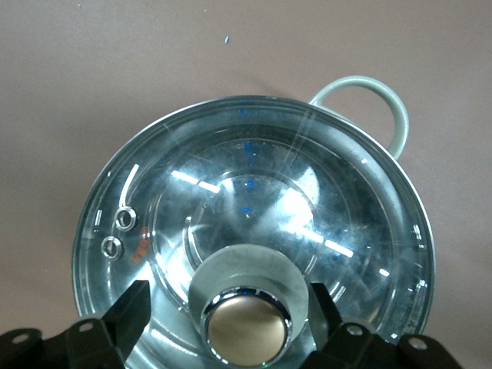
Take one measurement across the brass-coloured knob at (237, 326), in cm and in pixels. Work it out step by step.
True size ≈ 3.7 cm
Edges: (211, 314), (282, 347)
Size in pixels = √((282 − 211)² + (347 − 314)²) = 78 px
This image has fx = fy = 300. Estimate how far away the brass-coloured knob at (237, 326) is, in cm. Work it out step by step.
Distance from the camera = focal length × true size / size in pixels = 300 × 3.7 / 78 = 14.2 cm
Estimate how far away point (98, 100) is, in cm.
31.4
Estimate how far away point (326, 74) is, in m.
0.306
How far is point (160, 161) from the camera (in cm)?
19.5
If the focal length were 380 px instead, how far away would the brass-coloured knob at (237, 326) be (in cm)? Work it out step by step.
Distance from the camera = focal length × true size / size in pixels = 380 × 3.7 / 78 = 18.0 cm
